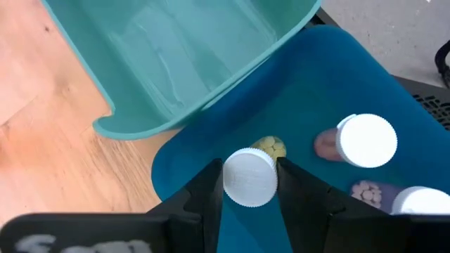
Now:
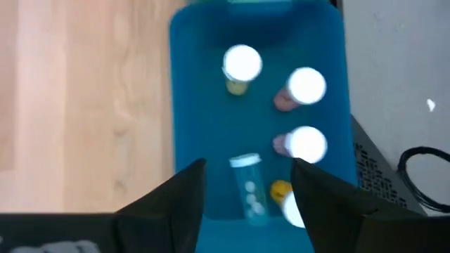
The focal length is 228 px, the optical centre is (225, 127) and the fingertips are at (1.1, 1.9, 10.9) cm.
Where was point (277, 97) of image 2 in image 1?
[318, 144]
